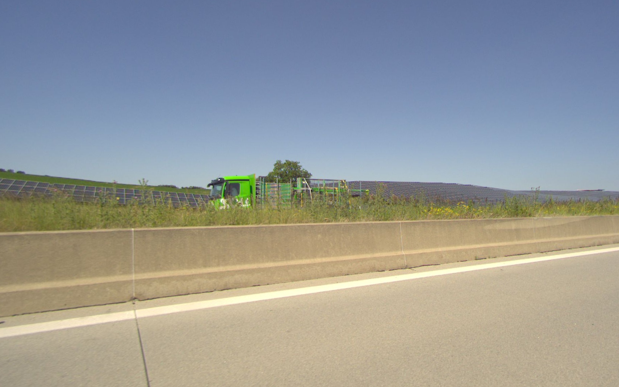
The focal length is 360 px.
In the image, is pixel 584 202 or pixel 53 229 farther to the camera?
pixel 584 202

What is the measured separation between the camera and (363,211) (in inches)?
337

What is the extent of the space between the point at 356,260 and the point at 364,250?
31 centimetres

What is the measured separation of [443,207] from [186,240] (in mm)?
6709

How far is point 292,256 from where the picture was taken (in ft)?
20.2

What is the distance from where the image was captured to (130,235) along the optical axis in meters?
4.99

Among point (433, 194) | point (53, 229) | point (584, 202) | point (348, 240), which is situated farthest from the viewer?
point (584, 202)

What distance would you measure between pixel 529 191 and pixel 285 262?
10219mm

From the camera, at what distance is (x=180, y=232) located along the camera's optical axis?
535cm

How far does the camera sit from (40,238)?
4.52 m

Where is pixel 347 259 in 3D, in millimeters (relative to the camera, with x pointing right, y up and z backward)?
(712, -1195, -6667)

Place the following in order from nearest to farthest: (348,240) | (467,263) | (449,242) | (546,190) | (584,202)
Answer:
(348,240)
(467,263)
(449,242)
(584,202)
(546,190)

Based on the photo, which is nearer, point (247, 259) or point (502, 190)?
point (247, 259)

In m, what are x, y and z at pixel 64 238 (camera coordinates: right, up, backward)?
(-3.12, -0.56, -4.64)

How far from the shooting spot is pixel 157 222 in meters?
5.85

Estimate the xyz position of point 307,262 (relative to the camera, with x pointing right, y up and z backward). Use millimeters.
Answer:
(-31, -1156, -6223)

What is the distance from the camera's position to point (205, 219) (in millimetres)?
5958

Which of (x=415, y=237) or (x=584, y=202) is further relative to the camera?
(x=584, y=202)

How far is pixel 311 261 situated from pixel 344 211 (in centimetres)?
187

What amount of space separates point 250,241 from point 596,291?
18.1ft

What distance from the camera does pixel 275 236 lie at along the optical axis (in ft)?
20.0

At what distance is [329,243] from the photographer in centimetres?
655

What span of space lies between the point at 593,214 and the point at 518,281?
8396mm
